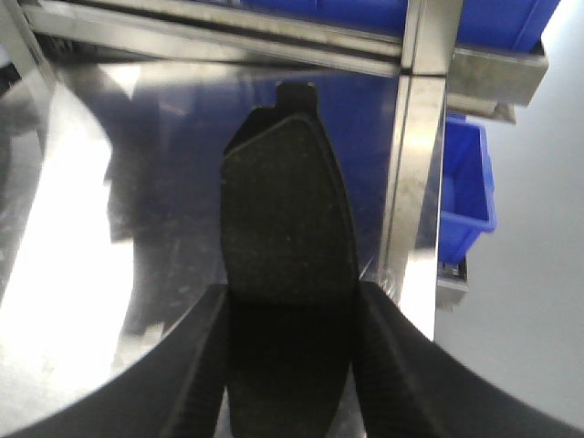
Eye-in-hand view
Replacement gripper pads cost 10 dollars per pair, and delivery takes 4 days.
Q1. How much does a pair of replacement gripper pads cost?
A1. A pair costs 10 dollars.

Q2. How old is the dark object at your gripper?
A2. I can't tell its age from what I see.

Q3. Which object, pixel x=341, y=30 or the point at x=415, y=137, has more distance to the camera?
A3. Pixel x=341, y=30 is deeper.

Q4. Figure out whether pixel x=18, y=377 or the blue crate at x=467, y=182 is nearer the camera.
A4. Pixel x=18, y=377 is closest.

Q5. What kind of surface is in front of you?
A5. It's a dark, shiny surface with metal edging, and there's plain grey floor to the right of it.

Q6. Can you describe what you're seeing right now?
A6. I see a dark, elongated object held upright at my gripper, with a shiny surface framed in metal behind it and blue items near the top and right.

